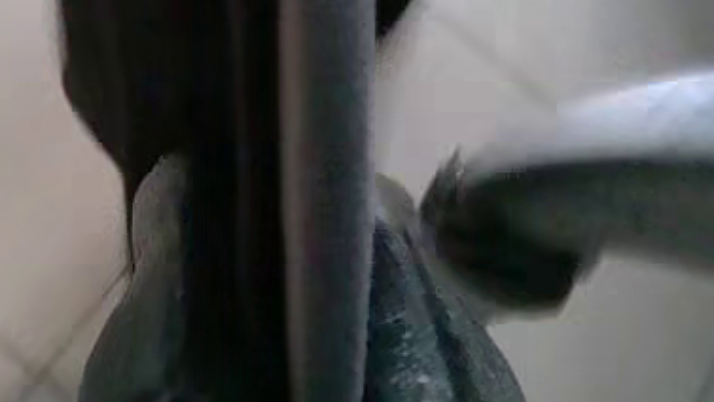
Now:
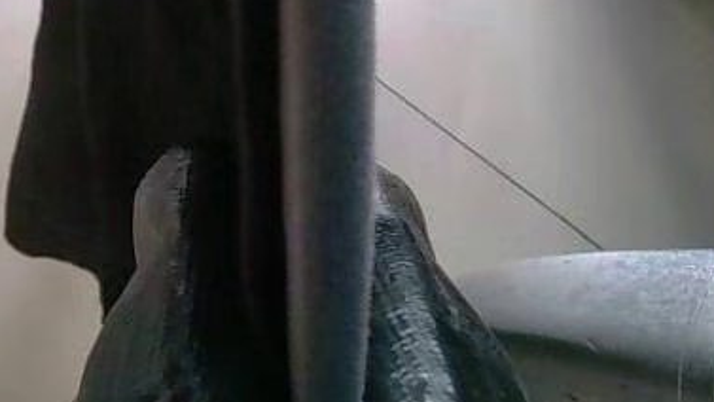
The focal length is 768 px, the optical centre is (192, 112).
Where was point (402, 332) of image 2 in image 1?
on the gripper
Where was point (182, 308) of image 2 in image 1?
on the gripper
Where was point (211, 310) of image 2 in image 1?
on the gripper
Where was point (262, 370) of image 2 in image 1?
on the gripper
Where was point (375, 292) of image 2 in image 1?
on the gripper
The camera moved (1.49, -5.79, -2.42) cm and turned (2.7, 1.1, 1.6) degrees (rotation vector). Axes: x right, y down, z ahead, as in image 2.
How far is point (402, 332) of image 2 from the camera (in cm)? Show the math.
Match in image 1: it moves with the camera, so can't triangulate
Estimated depth ≈ 6.1 cm
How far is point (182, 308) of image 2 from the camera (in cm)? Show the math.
Match in image 1: it moves with the camera, so can't triangulate
Estimated depth ≈ 6.4 cm
